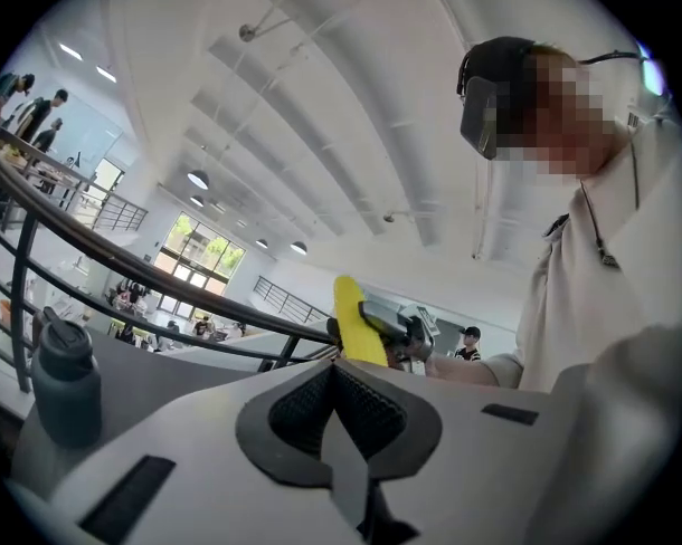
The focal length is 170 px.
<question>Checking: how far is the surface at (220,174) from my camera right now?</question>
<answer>3.100 m or so.</answer>
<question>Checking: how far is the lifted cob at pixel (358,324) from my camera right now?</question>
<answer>0.221 m or so.</answer>
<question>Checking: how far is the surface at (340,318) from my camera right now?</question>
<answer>0.231 m or so.</answer>
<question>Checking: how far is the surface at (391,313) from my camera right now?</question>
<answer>0.234 m or so.</answer>
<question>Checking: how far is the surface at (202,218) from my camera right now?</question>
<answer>3.969 m or so.</answer>
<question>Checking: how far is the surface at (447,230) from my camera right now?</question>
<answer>2.818 m or so.</answer>
